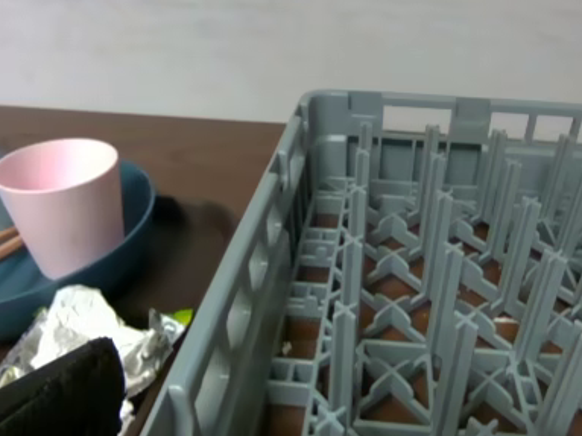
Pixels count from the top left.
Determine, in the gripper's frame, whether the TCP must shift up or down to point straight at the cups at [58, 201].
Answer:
Down
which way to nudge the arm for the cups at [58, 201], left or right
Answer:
Left
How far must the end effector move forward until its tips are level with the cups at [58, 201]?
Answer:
7.7 inches
